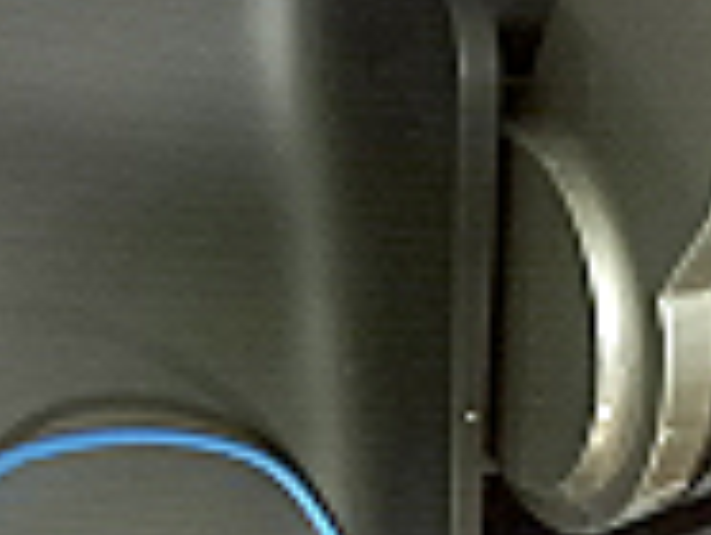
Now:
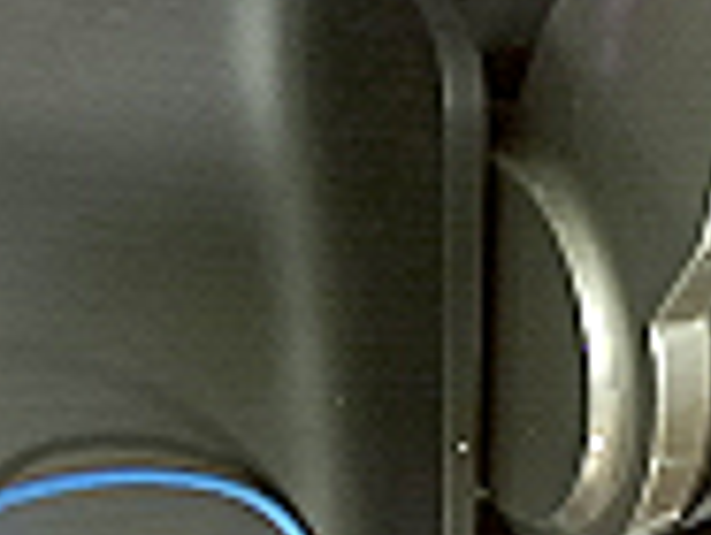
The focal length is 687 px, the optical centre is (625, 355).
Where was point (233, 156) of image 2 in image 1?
[248, 125]
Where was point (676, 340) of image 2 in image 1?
[684, 311]
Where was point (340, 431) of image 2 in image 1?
[350, 400]
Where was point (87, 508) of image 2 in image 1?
[104, 468]
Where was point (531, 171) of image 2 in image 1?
[543, 143]
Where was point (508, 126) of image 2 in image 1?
[522, 101]
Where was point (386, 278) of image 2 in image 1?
[397, 249]
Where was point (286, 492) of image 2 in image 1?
[294, 455]
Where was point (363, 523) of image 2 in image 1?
[371, 491]
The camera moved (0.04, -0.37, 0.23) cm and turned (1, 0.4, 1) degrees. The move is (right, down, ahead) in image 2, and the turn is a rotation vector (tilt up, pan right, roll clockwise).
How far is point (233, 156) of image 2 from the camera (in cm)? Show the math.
Match in image 1: (248, 125)
Lens distortion: small
Without the rotation = (248, 125) rotated by (-1, -0.4, -1) degrees = (240, 144)
Parallax in y = 144 - 156 = -12 px
Pixels from centre = 144 - 355 = -211 px
Depth = (focal length * move down - pixels from centre * move ahead) / parallax = (687 * (-0.37) - (-211) * 0.23) / (-12) = (-254.19 - (-48.53)) / (-12) = -205.66 / (-12) = 17.1 cm
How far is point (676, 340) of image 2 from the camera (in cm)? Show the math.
Match in image 1: (684, 311)
Lens distortion: small
Without the rotation = (684, 311) rotated by (-1, -0.4, -1) degrees = (678, 322)
Parallax in y = 322 - 340 = -18 px
Pixels from centre = 322 - 355 = -33 px
Depth = (focal length * move down - pixels from centre * move ahead) / parallax = (687 * (-0.37) - (-33) * 0.23) / (-18) = (-254.19 - (-7.59)) / (-18) = -246.6 / (-18) = 13.7 cm
